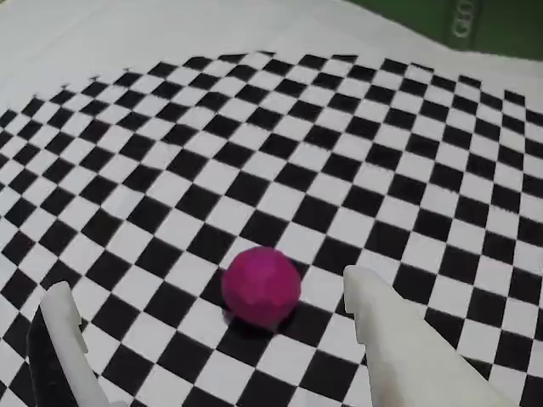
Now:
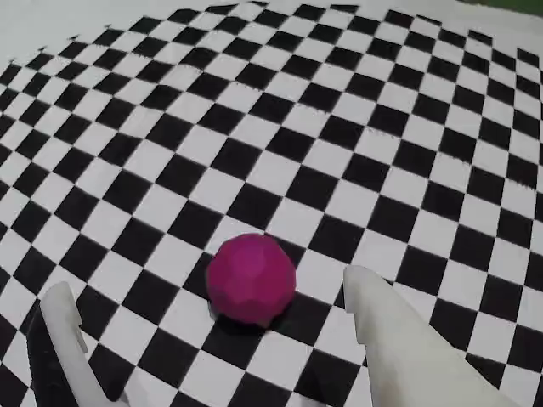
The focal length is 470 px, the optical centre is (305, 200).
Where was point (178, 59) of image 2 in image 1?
[193, 101]
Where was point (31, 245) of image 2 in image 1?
[58, 259]
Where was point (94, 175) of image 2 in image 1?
[119, 199]
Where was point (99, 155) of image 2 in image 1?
[123, 183]
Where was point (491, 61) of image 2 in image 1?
[479, 103]
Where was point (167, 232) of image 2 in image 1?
[186, 250]
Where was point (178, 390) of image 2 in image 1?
[193, 385]
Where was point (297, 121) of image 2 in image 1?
[302, 157]
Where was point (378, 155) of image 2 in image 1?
[374, 186]
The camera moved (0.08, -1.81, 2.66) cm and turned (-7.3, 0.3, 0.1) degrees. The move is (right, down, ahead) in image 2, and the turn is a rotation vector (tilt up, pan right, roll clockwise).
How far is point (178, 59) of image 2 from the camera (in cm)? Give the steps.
Same point in image 1: (193, 101)
Lens distortion: too large to triangulate
Depth ≈ 26.6 cm
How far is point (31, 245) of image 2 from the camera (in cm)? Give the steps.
Same point in image 1: (58, 259)
Lens distortion: too large to triangulate
Depth ≈ 18.9 cm
